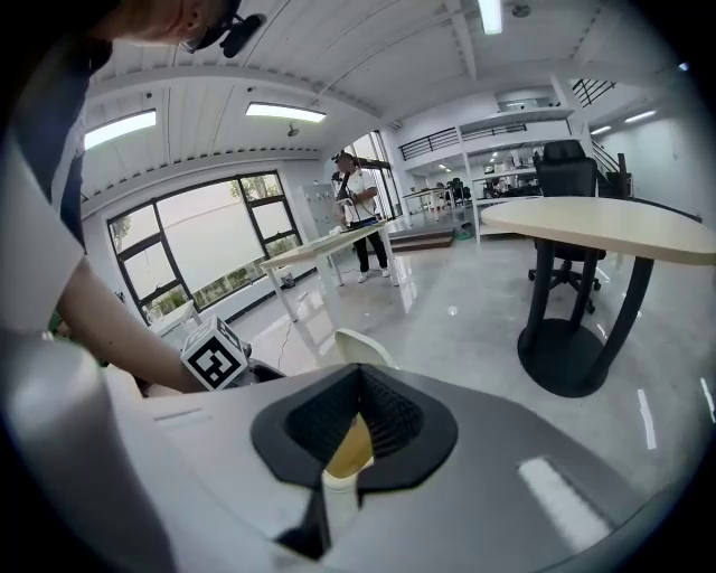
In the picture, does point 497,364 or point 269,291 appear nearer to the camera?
point 497,364

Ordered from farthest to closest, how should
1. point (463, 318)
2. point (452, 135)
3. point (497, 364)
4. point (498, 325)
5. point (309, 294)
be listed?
point (452, 135) → point (309, 294) → point (463, 318) → point (498, 325) → point (497, 364)

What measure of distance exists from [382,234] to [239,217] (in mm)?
3028

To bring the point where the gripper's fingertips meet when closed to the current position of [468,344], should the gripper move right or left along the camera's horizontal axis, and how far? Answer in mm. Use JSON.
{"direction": "right", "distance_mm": 648}

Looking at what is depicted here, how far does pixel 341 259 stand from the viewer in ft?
13.027

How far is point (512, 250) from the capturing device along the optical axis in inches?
70.43

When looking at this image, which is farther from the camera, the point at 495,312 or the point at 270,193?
the point at 270,193

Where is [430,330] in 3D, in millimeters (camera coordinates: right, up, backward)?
(474, -348, -1126)

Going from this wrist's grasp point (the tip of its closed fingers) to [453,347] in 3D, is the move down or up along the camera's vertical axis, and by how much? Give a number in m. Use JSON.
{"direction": "down", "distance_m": 0.350}

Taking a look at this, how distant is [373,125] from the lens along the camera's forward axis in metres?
2.707

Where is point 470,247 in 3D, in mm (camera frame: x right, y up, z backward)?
(1636, 518, -2305)

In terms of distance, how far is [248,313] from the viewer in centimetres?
260.8

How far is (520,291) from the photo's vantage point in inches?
43.27

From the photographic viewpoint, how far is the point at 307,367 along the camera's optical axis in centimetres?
114.7

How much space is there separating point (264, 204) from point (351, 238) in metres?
3.131

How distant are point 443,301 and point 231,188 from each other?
4115 millimetres

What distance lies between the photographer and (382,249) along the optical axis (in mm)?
2342

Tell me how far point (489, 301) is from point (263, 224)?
4.027 m

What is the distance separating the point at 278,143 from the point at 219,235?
217.6cm

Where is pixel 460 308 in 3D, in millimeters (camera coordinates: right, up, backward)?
(769, -212, -1224)

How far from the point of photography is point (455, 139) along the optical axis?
12.654 ft

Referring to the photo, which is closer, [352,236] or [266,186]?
[352,236]

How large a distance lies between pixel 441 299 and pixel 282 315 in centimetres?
197.1

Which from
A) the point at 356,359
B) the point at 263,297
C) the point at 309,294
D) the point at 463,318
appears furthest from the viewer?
the point at 263,297

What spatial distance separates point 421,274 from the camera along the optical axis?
2013 mm

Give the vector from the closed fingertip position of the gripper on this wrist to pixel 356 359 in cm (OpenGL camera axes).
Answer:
(-1.1, -14.3, -29.3)

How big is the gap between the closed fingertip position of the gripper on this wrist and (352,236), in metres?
1.232
